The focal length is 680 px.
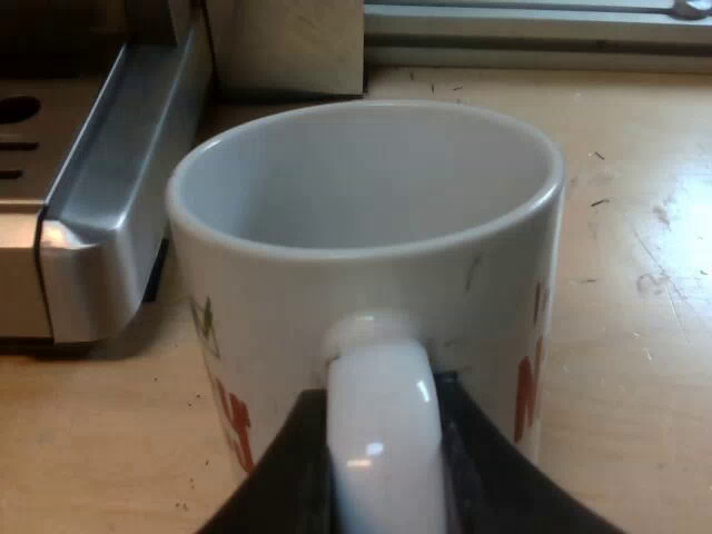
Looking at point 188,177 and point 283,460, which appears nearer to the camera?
point 283,460

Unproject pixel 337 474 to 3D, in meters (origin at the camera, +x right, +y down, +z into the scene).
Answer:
(-0.004, 0.026, 0.091)

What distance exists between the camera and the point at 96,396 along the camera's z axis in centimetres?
24.0

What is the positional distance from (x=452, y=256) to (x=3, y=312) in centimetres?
17.2

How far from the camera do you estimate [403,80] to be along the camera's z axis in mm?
393

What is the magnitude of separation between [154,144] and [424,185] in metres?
0.13

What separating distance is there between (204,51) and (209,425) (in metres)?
0.20

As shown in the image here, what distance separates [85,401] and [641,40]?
344 millimetres

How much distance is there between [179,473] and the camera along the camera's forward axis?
0.724 feet

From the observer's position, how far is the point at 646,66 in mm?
399

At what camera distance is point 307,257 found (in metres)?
0.12

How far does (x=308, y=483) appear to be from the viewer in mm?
81

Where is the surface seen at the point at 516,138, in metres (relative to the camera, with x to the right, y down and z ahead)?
(0.038, -0.035, 0.171)

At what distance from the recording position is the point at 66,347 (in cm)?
25.5

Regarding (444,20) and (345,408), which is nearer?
(345,408)

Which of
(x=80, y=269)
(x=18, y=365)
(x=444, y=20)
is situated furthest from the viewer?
(x=444, y=20)

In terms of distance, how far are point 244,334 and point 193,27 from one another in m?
0.24

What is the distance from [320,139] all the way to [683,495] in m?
0.16

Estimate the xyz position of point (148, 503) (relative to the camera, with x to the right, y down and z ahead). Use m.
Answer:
(-0.068, 0.070, 0.213)

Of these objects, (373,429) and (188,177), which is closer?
(373,429)

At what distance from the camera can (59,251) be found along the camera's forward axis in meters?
0.22

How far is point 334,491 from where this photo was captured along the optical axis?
91 millimetres

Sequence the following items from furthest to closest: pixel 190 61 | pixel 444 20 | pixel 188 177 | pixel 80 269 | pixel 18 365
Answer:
pixel 444 20
pixel 190 61
pixel 18 365
pixel 80 269
pixel 188 177
